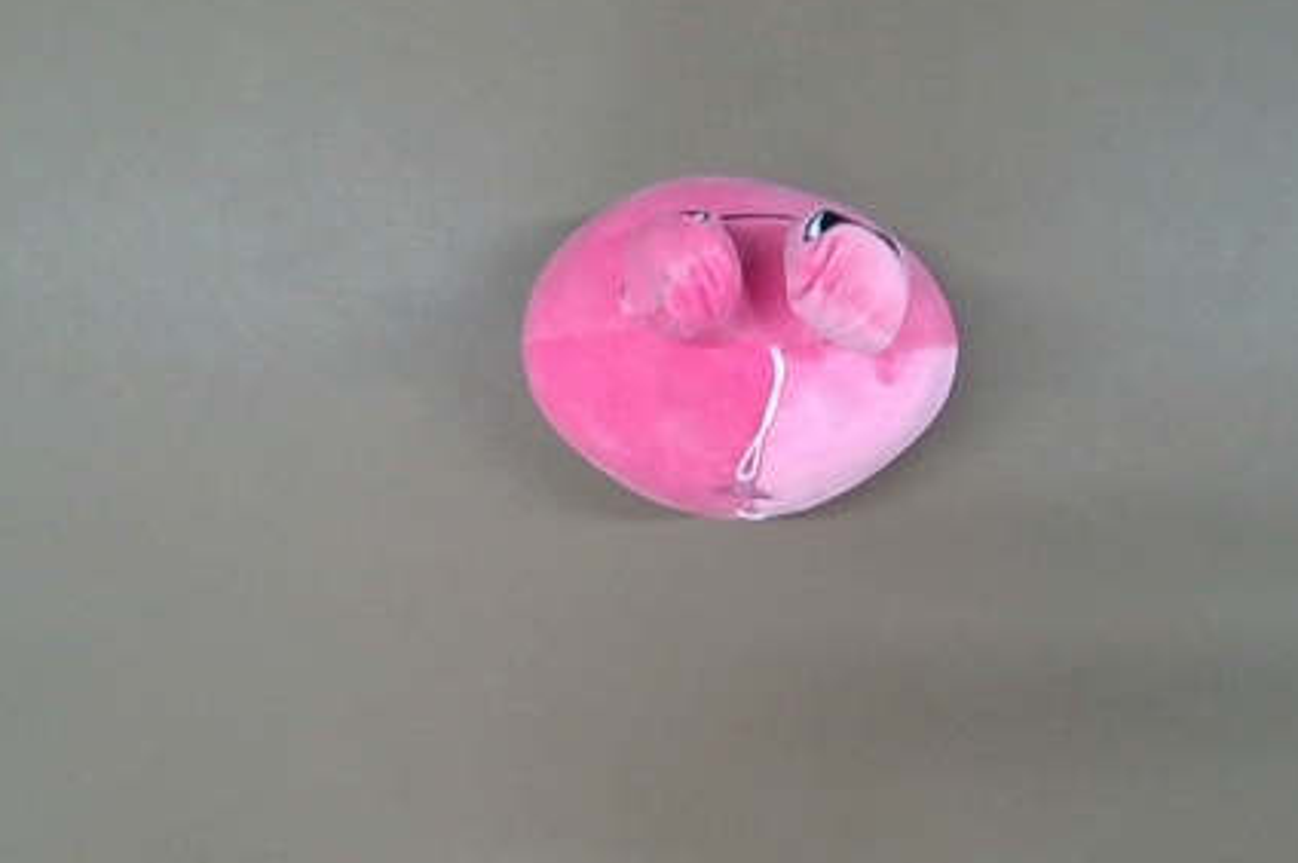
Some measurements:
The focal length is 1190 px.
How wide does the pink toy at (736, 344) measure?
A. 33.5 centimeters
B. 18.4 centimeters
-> B.
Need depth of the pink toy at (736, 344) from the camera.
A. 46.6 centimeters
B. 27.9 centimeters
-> A.
